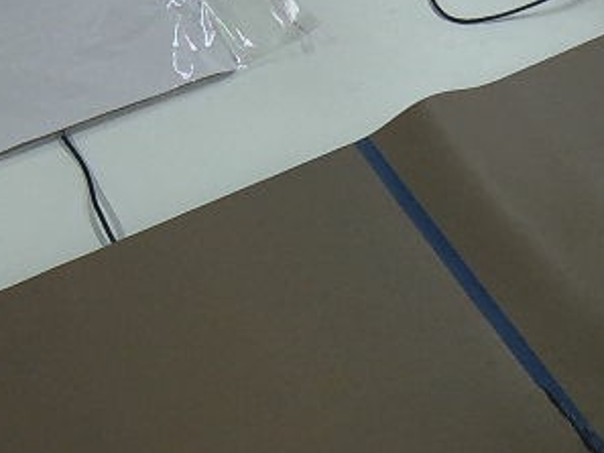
Q: What's the camera's distance to point x=373, y=285?
A: 52 cm
B: 108 cm
C: 221 cm
D: 25 cm
A: A
Q: Estimate the camera's range to point x=257, y=149.
A: 155 cm
B: 73 cm
A: B
Q: Point x=21, y=393 and point x=415, y=90: which of them is farther from the lens?
A: point x=21, y=393
B: point x=415, y=90
A: B
